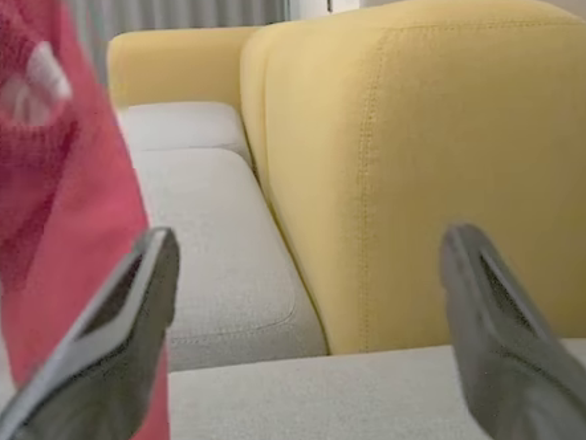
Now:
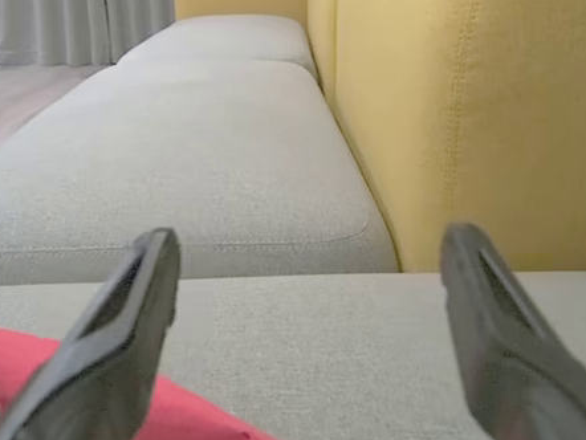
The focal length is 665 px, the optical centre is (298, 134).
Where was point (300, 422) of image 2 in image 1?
out of view
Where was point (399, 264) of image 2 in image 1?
[326, 346]
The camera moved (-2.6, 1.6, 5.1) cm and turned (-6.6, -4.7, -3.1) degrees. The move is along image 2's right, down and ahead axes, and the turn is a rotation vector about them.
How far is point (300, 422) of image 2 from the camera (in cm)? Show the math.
Match in image 1: out of view, so can't triangulate
Estimated depth: about 34.1 cm
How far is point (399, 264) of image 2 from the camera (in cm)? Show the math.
Match in image 1: (326, 346)
Lens distortion: small
Without the rotation = (326, 346) rotated by (6.6, 4.7, 3.1) degrees = (370, 268)
Shift in x = 370 - 399 = -29 px
Pixels from centre = 370 - 298 = 72 px
Depth = (focal length * move right - pixels from centre * move ahead) / shift = (665 * (-2.6) - 72 * 5.1) / (-29) = (-1729 - 367.2) / (-29) = -2096.2 / (-29) = 72.3 cm
